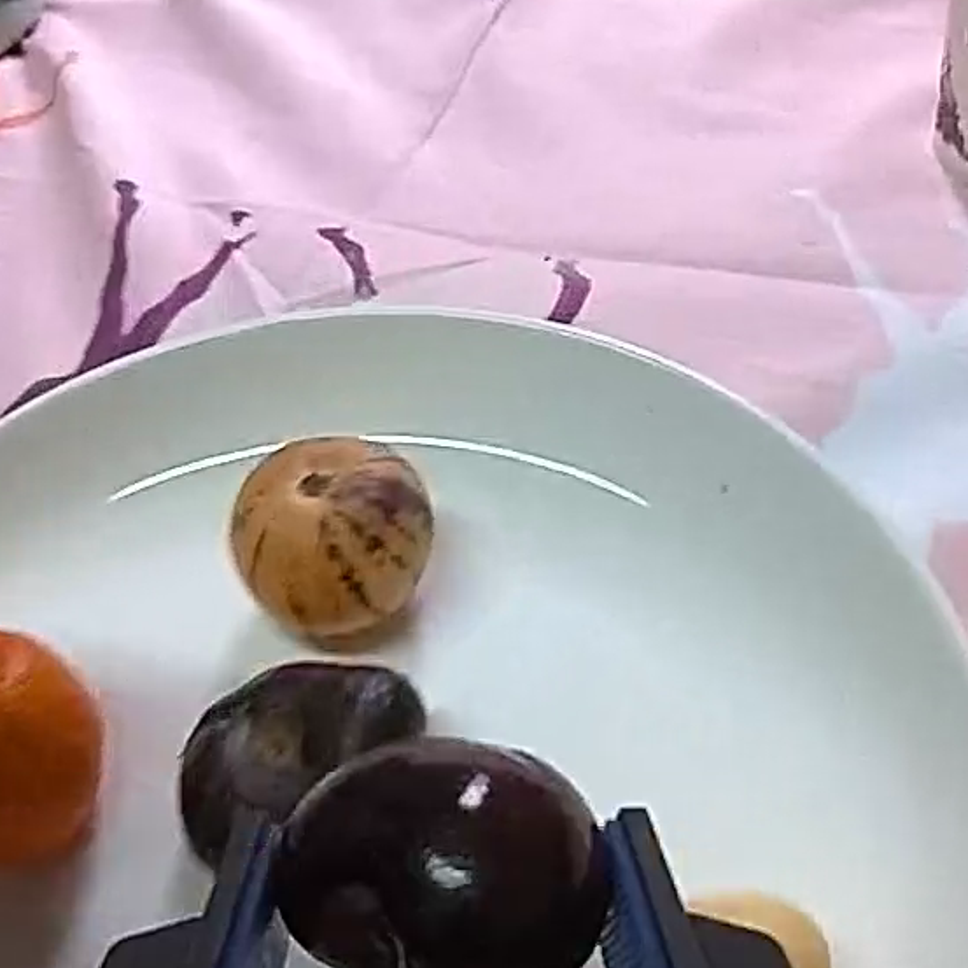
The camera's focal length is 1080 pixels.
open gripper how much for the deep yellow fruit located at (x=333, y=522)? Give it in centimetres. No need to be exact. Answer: It measures about 4 centimetres.
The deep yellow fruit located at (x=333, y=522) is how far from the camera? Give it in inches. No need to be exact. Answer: Roughly 8 inches from the viewpoint.
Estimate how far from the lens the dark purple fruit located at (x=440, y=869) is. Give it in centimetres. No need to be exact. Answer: 10 centimetres from the camera.
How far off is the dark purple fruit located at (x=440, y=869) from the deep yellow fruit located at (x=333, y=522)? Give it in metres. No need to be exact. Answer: It's about 0.12 metres.
